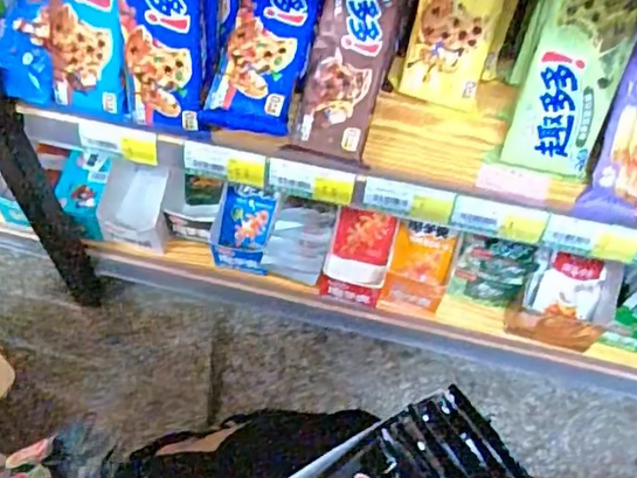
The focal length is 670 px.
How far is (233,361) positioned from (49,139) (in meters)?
0.41

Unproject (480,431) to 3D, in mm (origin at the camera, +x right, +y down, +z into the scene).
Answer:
(70, 83, 295)

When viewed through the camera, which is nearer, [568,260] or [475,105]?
[475,105]

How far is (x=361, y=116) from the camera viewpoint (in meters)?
0.58

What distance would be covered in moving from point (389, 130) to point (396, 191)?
0.220ft

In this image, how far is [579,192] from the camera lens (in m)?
0.61

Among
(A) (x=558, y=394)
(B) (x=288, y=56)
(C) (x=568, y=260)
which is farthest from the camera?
(A) (x=558, y=394)

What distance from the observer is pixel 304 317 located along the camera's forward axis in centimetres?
91.6

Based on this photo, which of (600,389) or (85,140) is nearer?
(85,140)

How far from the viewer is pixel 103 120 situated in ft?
2.01

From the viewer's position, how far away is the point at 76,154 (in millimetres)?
854

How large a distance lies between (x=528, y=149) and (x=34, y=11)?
472 millimetres

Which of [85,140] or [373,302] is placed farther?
[373,302]

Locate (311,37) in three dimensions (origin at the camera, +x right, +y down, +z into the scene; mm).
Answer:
(-7, -178, 593)

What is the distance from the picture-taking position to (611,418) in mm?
898

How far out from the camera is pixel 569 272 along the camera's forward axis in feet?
2.68

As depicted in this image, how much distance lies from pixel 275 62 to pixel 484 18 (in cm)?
18.6

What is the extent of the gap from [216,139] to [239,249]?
223 millimetres

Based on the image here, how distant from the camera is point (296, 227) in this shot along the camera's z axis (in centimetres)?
79.3

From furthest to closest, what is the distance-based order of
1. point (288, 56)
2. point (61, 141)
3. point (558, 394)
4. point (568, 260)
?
point (558, 394) > point (568, 260) > point (61, 141) > point (288, 56)

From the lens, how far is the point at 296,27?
1.950 ft

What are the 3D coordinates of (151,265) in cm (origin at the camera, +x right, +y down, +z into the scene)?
(-21.6, 3.5, 85.3)

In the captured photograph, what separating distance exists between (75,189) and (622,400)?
0.76 metres
